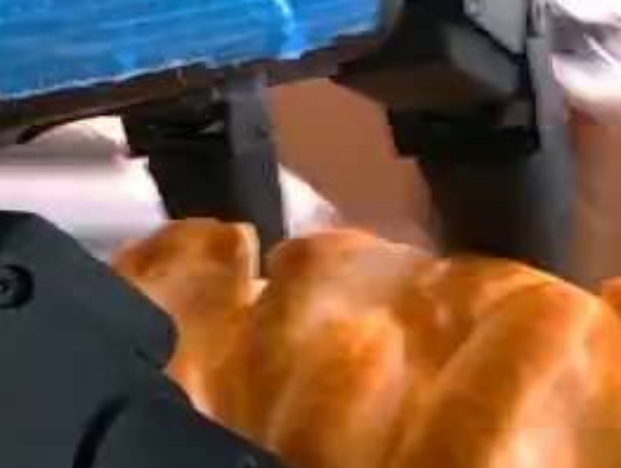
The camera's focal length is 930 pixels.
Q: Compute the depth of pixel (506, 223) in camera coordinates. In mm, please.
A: 155 millimeters or so.
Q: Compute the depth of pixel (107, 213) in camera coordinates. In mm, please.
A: 929 millimeters or so.
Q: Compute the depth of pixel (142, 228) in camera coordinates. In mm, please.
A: 946 millimeters or so.
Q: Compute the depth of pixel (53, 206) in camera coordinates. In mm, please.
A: 913 millimeters or so.
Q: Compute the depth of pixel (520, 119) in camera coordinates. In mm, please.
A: 148 millimeters or so.
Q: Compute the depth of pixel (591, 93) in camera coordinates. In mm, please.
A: 2537 millimeters or so.
